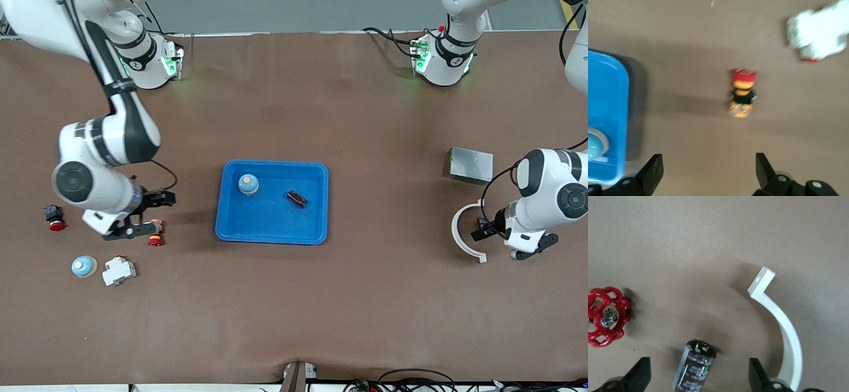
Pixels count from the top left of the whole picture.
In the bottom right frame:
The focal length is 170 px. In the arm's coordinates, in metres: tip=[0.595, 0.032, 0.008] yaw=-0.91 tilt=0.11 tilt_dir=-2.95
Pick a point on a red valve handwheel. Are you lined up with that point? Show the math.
Red valve handwheel: at (602, 316)
Going straight down, the gripper lands at: (699, 367)
Offset right in the image ≈ -0.069 m
Offset up in the image ≈ 0.059 m
Image right, in the arm's axes = (cos(yaw), sin(yaw)) = (cos(-0.91), sin(-0.91)) = (0.614, -0.790)
Image up, in the arm's axes = (-sin(yaw), cos(yaw)) = (0.790, 0.614)
Move = offset right * image right + offset up * image up = -0.069 * (0.614, -0.790) + 0.059 * (0.790, 0.614) = (0.004, 0.091) m
New position = tip + move = (0.595, 0.032) + (0.004, 0.091) = (0.599, 0.123) m
Distance to move = sqrt(0.004^2 + 0.091^2) = 0.091 m
Lined up (within 0.02 m)? 0.091 >= 0.02, so no
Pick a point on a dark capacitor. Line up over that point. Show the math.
Dark capacitor: at (694, 368)
Going straight down, the gripper lands at: (699, 367)
Offset right in the image ≈ -0.004 m
Offset up in the image ≈ 0.005 m
Image right, in the arm's axes = (cos(yaw), sin(yaw)) = (cos(-0.91), sin(-0.91)) = (0.614, -0.790)
Image up, in the arm's axes = (-sin(yaw), cos(yaw)) = (0.790, 0.614)
Move = offset right * image right + offset up * image up = -0.004 * (0.614, -0.790) + 0.005 * (0.790, 0.614) = (0.001, 0.006) m
New position = tip + move = (0.595, 0.032) + (0.001, 0.006) = (0.596, 0.038) m
Distance to move = sqrt(0.001^2 + 0.006^2) = 0.006 m
Already lined up (within 0.02 m)? 0.006 < 0.02, so yes
